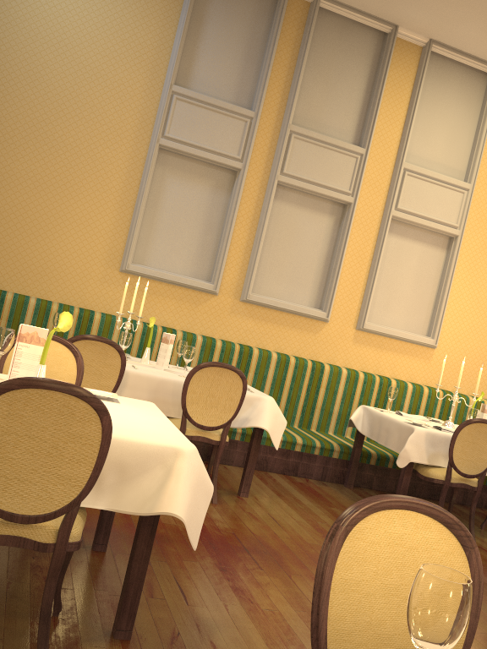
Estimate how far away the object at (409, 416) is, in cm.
672.3
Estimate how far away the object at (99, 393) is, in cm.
350.7
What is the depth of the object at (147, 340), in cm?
577.8
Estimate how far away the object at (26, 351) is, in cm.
318.4
